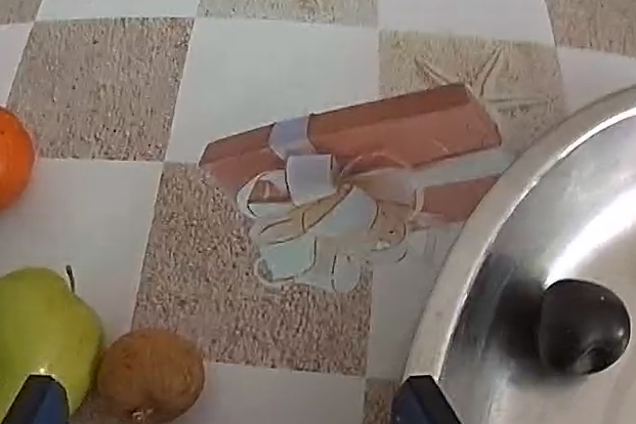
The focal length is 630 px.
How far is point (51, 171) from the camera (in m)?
0.200
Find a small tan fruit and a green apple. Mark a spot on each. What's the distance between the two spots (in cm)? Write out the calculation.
Small tan fruit: at (151, 379), depth ≈ 14.2 cm
Green apple: at (25, 324), depth ≈ 14.0 cm
Difference across the image ≈ 3.2 cm
Depth difference = 14.2 - 14.0 = 0.2 cm
Straight-line distance = sqrt(difference across the image^2 + depth difference^2) = sqrt(3.2^2 + 0.2^2) = 3.2 cm
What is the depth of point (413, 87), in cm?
19.6
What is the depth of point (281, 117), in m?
0.196
